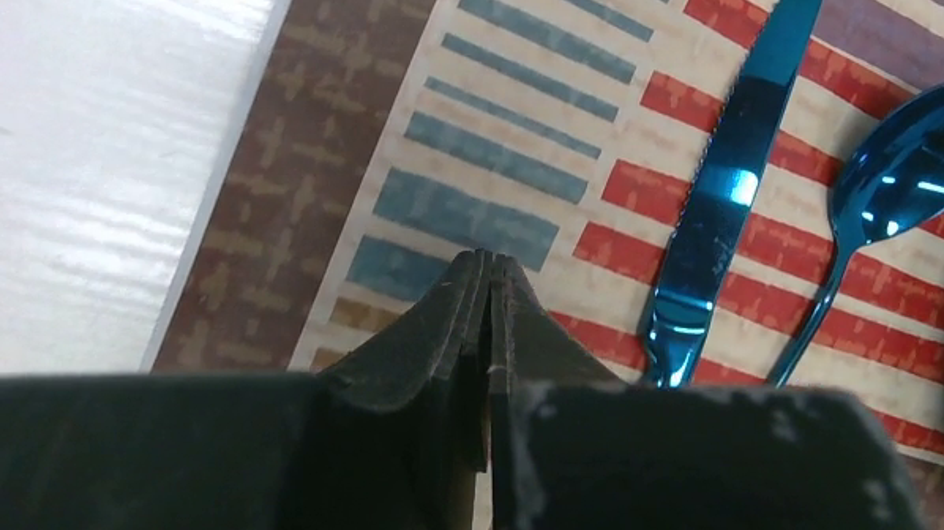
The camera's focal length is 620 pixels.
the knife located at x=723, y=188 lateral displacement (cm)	6.1 right
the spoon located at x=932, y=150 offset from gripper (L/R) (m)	0.114 right
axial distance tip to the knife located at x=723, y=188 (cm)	2.5
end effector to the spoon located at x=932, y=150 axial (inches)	1.2
